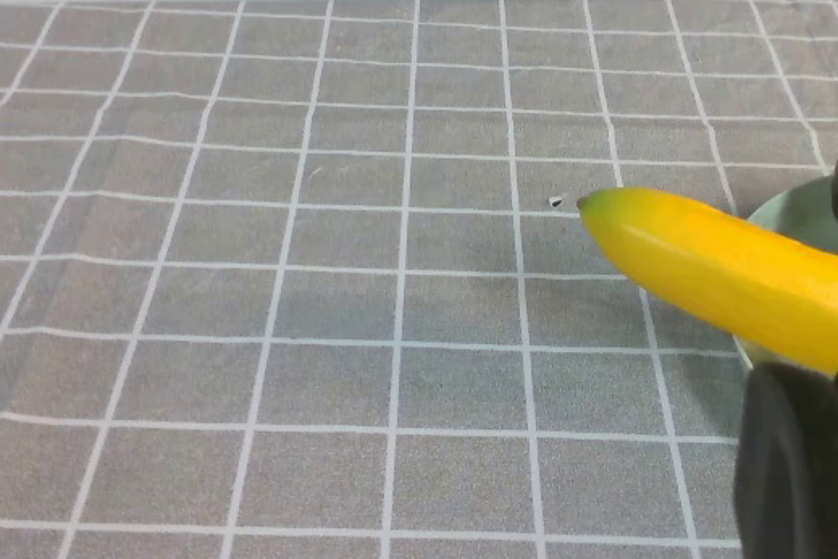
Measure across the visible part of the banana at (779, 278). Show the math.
True size ≈ 3.8 cm
Edges: (759, 345), (791, 240)
Size in pixels = √((791 - 759)² + (345 - 240)²) = 110 px
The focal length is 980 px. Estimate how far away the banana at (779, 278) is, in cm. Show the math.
Depth = focal length × true size / size in pixels = 980 × 3.8 / 110 = 33.9 cm
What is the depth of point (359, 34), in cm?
52.8
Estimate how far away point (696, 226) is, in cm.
33.5
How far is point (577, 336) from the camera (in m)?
0.372
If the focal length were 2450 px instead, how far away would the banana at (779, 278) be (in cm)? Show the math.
Depth = focal length × true size / size in pixels = 2450 × 3.8 / 110 = 84.6 cm
